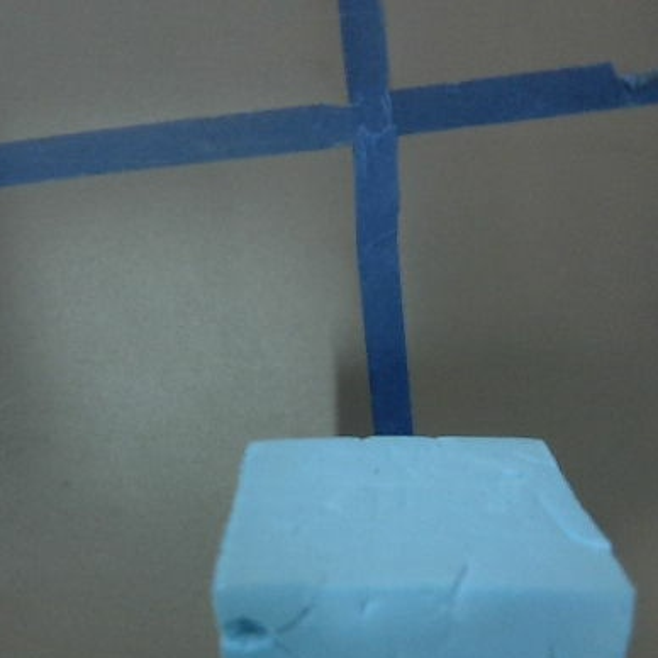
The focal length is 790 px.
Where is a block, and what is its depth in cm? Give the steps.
Location: (424, 601)
Edges: (219, 625), (630, 625)
Size in pixels = 630 − 219 = 411 px
Actual size ≈ 5.7 cm
Depth = focal length × actual size / size in pixels = 790 × 5.7 / 411 = 11.0 cm
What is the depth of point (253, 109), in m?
0.182
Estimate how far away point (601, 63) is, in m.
0.172
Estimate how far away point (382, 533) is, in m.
0.122
